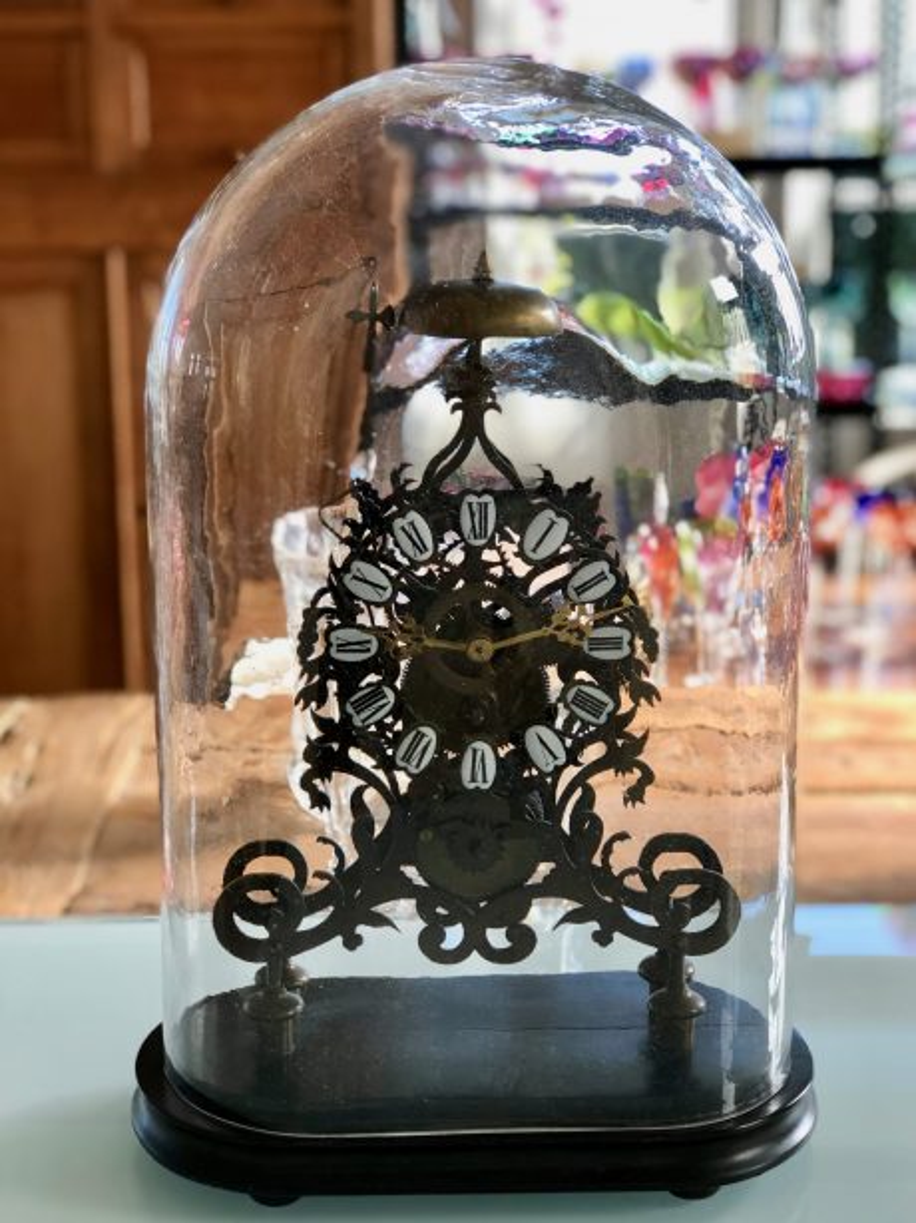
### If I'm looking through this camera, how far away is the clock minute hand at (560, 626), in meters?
~1.287 meters

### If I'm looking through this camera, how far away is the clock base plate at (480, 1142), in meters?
~1.233 meters

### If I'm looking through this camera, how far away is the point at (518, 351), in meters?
~1.351 meters

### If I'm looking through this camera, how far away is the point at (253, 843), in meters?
~1.328 meters

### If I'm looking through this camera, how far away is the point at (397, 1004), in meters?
~1.328 meters

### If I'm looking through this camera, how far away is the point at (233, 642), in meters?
~1.406 meters

